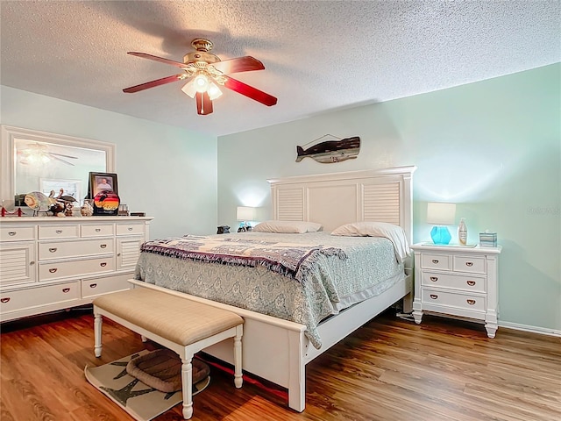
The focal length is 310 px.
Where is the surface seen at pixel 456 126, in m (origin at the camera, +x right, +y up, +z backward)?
(1.84, 0.88, -3.28)

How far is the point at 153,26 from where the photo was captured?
2.18m

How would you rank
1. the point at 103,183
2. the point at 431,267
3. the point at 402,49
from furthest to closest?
1. the point at 103,183
2. the point at 431,267
3. the point at 402,49

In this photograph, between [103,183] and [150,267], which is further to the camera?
[103,183]

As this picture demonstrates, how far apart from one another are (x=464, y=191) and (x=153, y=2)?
3.18m

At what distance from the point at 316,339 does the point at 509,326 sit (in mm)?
2400

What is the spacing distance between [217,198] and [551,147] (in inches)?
178

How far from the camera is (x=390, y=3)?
6.41 feet

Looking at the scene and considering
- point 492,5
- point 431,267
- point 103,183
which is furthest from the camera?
point 103,183

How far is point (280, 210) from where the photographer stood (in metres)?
4.61

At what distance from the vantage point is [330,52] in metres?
2.55

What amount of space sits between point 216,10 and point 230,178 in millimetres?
3482

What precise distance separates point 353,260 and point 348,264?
0.29ft

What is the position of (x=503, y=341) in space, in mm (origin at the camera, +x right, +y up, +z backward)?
(1909, -1121, -2684)

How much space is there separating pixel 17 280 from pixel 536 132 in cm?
502

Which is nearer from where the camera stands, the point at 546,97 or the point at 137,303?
the point at 137,303

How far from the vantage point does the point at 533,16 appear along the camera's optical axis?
6.85ft

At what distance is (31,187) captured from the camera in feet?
11.2

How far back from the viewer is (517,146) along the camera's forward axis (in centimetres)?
296

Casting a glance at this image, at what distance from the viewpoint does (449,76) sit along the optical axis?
3.04 meters

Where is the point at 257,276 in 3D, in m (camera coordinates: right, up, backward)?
(-0.15, -0.42, -2.01)

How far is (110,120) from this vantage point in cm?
410

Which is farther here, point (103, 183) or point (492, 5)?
point (103, 183)
